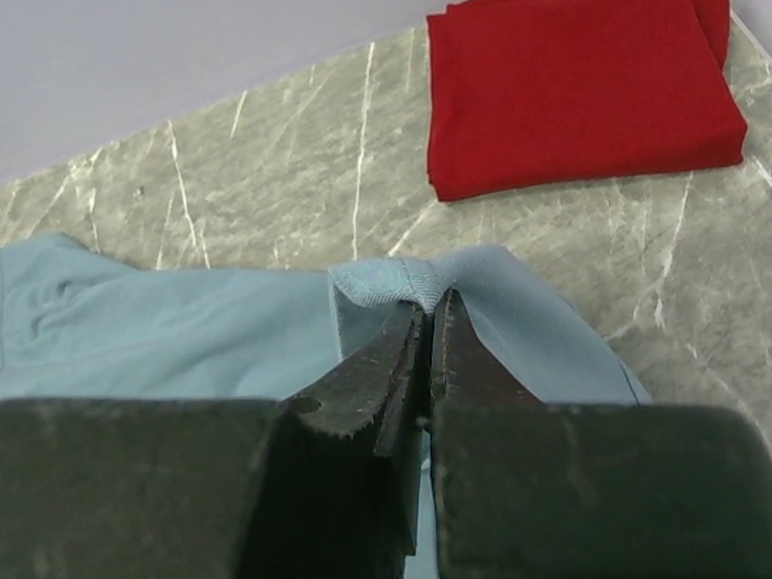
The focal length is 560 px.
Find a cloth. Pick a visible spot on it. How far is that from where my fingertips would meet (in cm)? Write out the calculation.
Where the fingertips would meet: at (432, 302), depth ≈ 14.9 cm
Cloth: at (595, 85), depth ≈ 47.7 cm
Forward = object depth - fingertip depth = 47.7 - 14.9 = 32.8 cm
Right of the fingertips ≈ 12.7 cm
Down from the fingertips ≈ -14.4 cm
Straight-line distance = √(forward² + right² + down²) = √(32.8² + 12.7² + (-14.4)²) = 38.0 cm
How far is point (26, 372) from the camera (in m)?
0.500
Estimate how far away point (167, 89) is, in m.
0.589
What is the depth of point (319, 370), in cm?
43.7
